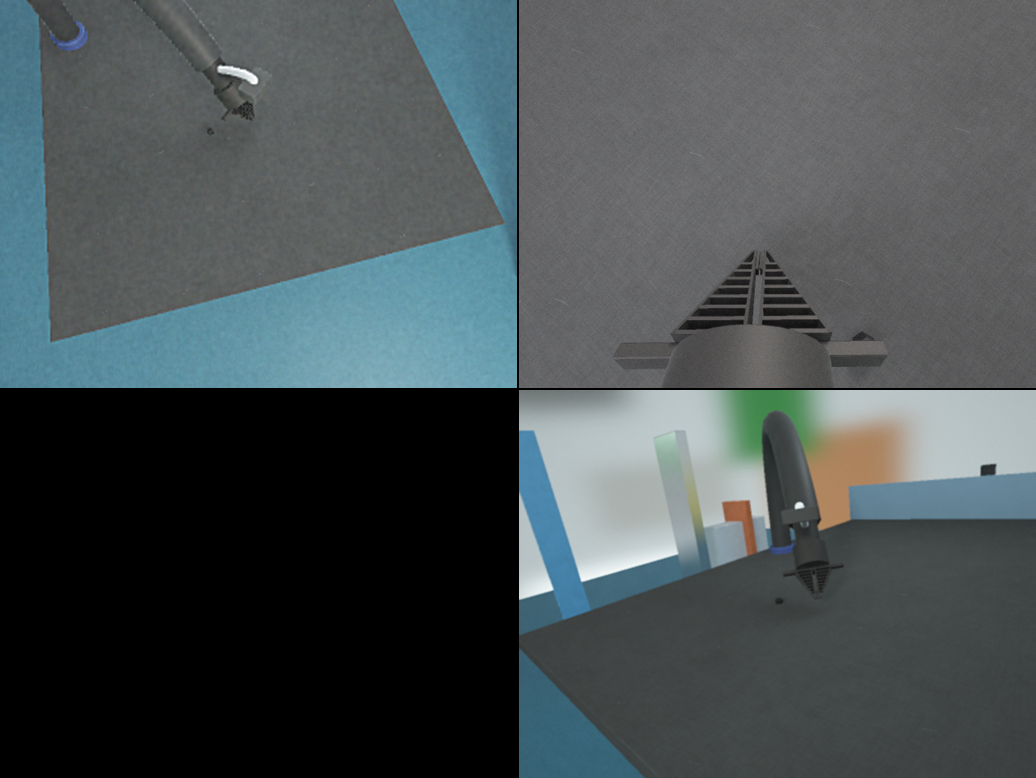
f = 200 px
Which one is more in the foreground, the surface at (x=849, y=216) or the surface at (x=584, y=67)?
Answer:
the surface at (x=849, y=216)
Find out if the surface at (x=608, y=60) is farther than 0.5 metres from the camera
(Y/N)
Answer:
N
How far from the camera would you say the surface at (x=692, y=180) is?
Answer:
0.180 metres
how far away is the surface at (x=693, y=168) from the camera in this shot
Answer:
0.181 metres
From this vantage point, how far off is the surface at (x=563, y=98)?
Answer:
0.196 metres
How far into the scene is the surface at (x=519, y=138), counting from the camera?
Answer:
0.192 metres
